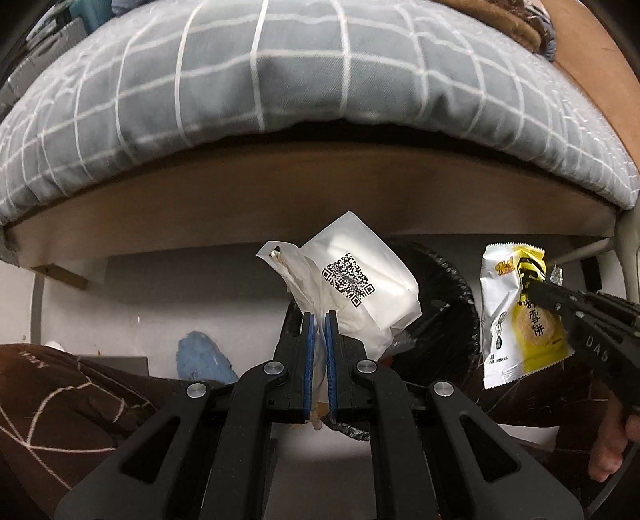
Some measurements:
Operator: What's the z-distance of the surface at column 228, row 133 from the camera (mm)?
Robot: 128 millimeters or so.
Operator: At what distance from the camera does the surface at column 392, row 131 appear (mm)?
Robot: The surface at column 392, row 131 sits about 169 millimeters away.
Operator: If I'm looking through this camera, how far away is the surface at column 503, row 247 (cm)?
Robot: Around 14.1 centimeters.
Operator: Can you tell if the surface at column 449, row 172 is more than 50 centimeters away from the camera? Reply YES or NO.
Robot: NO
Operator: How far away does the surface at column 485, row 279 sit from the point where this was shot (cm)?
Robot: 14.5 centimeters from the camera.
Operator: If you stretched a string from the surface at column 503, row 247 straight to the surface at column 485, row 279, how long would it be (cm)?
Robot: That's roughly 2.8 centimeters.
